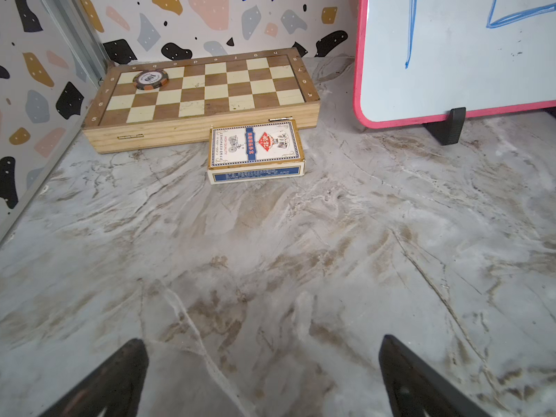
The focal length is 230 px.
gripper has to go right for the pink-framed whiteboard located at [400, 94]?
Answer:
yes
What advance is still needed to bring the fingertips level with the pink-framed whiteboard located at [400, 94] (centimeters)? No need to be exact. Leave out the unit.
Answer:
18
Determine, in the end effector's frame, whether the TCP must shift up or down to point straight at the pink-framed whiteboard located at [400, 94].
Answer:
up
